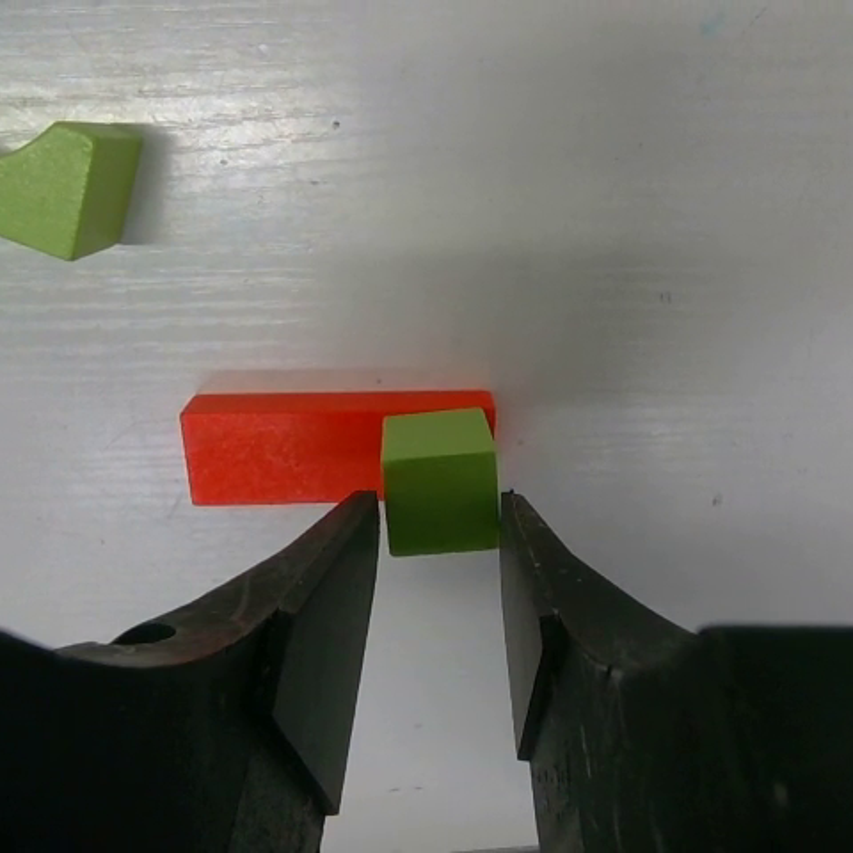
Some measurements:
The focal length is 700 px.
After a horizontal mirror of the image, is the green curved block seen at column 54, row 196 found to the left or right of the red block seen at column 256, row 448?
Right.
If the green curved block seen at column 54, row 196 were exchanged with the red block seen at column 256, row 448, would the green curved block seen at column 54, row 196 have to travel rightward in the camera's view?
Yes.
